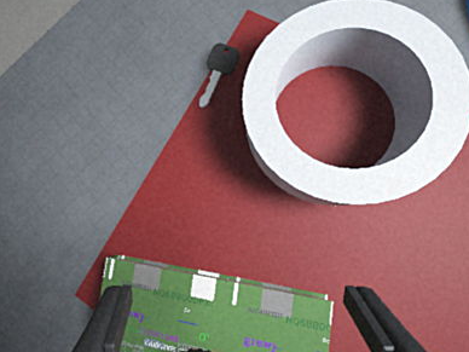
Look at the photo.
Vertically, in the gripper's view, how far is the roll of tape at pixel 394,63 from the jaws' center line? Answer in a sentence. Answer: For the arm to point straight at the roll of tape at pixel 394,63, its up/down shift in the gripper's own frame is 2.2in up.
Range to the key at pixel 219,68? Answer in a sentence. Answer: Looking through the camera, the key at pixel 219,68 is about 9.3in away.
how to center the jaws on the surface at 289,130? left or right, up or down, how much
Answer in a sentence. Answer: Pointing the fingers straight at the surface at 289,130 calls for a shift of 1.9in to the right and 0.5in up.
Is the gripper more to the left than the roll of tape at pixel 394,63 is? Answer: yes
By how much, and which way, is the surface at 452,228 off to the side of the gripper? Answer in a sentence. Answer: The left-right offset of the surface at 452,228 with respect to the end effector is 5.4in to the right.
